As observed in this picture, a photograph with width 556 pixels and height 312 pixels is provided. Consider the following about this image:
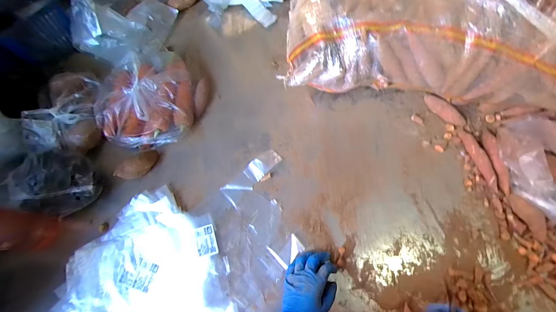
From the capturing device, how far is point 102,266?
500 mm

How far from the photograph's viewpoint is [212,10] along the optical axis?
29.05 inches

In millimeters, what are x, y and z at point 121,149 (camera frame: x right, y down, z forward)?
(-365, -16, 621)

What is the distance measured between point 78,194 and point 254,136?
0.360 metres

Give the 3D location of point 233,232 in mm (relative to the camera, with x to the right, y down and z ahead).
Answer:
(-89, 154, 538)

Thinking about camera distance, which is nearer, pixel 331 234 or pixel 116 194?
pixel 331 234

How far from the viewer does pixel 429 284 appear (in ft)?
1.681

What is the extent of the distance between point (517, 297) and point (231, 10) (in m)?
0.934

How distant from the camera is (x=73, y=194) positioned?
48.1cm

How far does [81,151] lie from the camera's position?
0.551 m

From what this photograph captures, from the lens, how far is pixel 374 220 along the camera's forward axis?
1.829ft

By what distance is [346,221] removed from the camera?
55.4cm

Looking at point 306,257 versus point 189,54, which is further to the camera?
point 189,54

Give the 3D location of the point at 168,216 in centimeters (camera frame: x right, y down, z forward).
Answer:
(-22.3, 12.4, 54.3)

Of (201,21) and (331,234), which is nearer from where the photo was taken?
(331,234)

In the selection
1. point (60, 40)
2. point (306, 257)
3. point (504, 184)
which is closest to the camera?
point (306, 257)

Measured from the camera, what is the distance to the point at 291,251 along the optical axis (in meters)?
0.527

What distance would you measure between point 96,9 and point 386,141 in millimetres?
755

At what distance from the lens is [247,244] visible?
0.534m

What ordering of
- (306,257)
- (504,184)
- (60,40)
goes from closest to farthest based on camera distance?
(306,257) → (504,184) → (60,40)

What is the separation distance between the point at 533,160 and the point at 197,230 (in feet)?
2.119

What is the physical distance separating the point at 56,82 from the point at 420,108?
0.833 m

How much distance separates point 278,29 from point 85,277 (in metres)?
0.717
